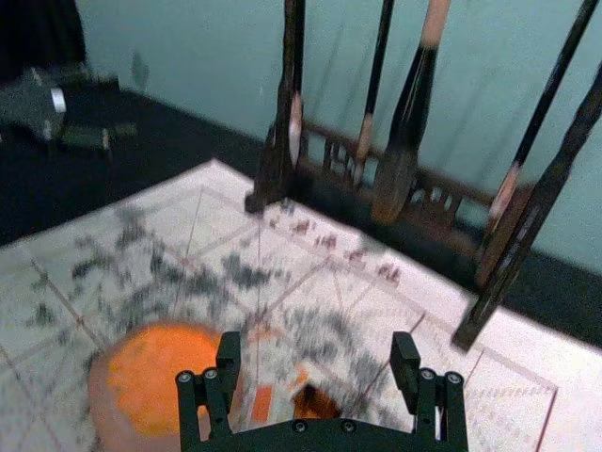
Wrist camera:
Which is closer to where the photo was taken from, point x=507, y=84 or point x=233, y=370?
In this photo, of point x=507, y=84 and point x=233, y=370, the one closer to the camera is point x=233, y=370.
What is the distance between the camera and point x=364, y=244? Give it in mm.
Point x=364, y=244 has a depth from the camera of 381 mm.
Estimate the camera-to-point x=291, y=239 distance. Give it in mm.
Point x=291, y=239 appears at a camera distance of 385 mm.
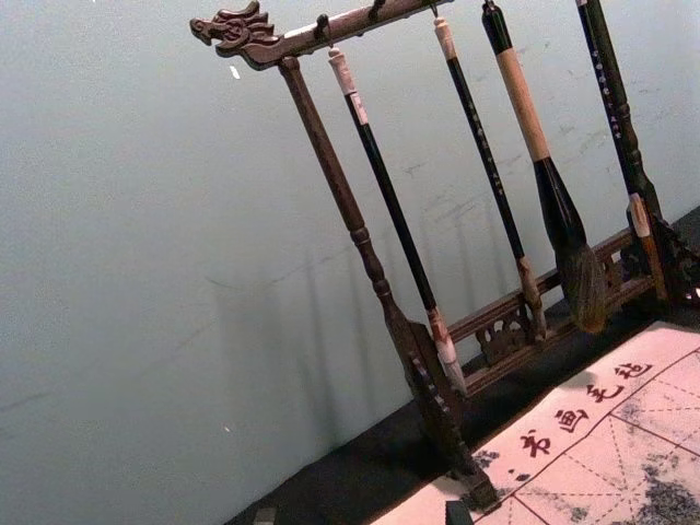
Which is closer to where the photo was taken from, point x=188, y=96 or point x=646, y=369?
In this photo, of point x=188, y=96 and point x=646, y=369, the one closer to the camera is point x=646, y=369.
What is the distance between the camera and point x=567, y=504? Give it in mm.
Point x=567, y=504 has a depth from the camera of 202 mm.
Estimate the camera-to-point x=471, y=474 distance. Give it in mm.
Point x=471, y=474 appears at a camera distance of 232 mm.
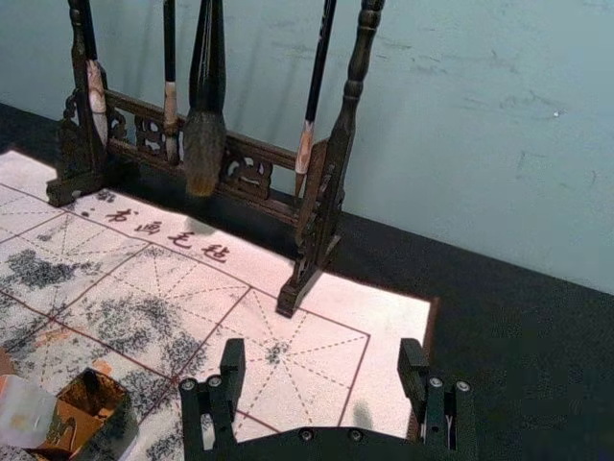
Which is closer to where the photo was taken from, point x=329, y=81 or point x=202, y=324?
In this photo, of point x=329, y=81 and point x=202, y=324, the one closer to the camera is point x=202, y=324.
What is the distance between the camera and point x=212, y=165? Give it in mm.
Point x=212, y=165 has a depth from the camera of 290 mm.
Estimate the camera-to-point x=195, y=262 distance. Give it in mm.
Point x=195, y=262 appears at a camera distance of 319 mm.
